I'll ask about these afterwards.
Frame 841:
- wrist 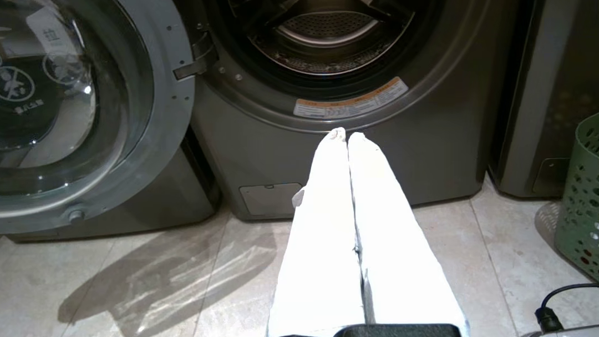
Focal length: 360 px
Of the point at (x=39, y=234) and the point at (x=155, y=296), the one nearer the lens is the point at (x=155, y=296).
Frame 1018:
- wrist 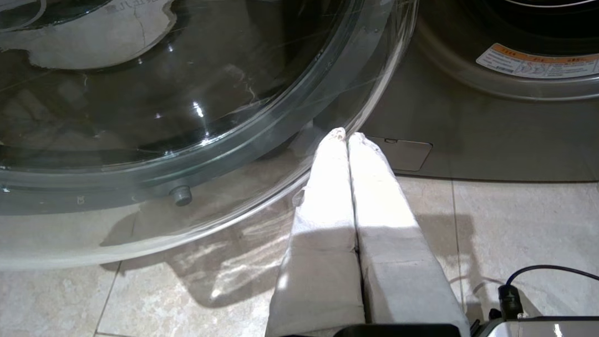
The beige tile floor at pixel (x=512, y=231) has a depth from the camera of 29 in.
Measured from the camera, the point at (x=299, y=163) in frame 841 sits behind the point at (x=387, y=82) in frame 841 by 4 in.
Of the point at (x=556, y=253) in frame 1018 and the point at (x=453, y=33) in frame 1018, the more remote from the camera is the point at (x=556, y=253) in frame 1018.
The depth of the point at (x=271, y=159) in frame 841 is 33 in.
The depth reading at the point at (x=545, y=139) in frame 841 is 29 in.
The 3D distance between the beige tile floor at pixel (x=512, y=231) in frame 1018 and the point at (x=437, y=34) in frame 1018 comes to 19 in.
